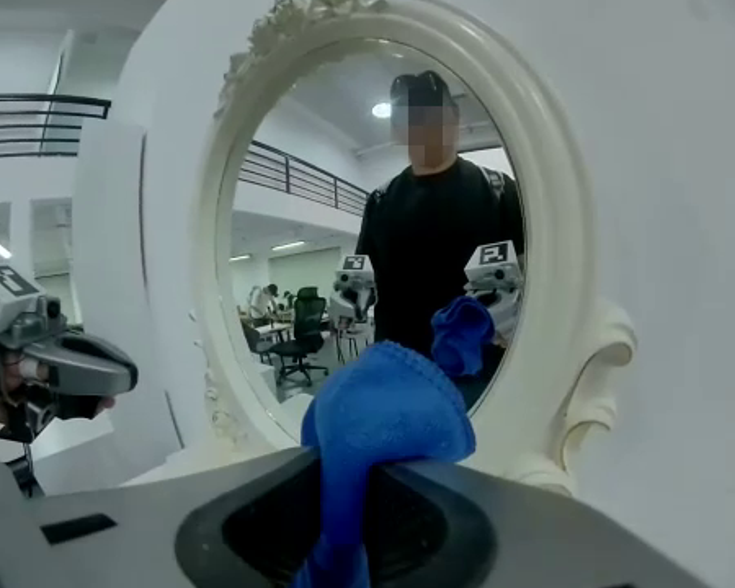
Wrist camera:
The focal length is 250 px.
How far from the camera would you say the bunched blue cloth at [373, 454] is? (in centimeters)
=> 8.5 centimeters
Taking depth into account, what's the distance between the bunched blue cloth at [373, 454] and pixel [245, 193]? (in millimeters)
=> 3818 millimeters
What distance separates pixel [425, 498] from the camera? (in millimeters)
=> 59 millimeters
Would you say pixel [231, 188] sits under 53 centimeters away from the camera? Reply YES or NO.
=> YES
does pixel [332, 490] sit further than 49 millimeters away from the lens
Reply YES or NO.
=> YES
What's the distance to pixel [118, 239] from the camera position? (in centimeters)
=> 63.7 centimeters
